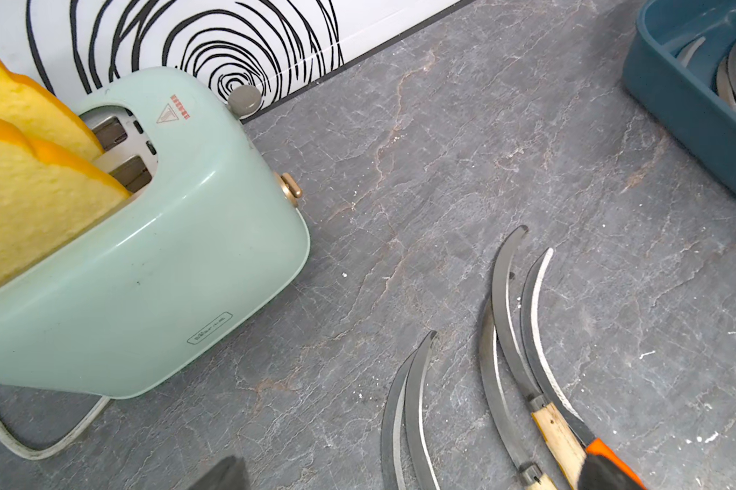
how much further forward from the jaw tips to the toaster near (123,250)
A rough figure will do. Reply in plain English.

That'd be 132 millimetres.

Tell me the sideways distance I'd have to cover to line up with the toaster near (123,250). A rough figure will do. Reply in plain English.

Roughly 171 millimetres left for the toaster near (123,250).

